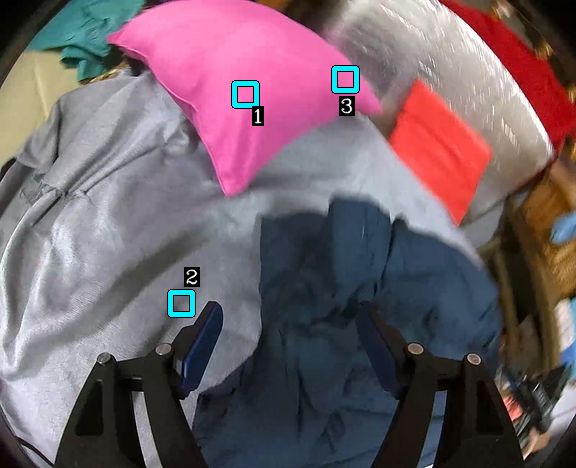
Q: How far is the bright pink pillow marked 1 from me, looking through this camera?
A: Approximately 17.8 centimetres.
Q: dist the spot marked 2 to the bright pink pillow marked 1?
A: Roughly 20.9 centimetres.
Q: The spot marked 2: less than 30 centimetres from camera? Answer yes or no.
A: Yes
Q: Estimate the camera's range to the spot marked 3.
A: 25.9 centimetres from the camera.
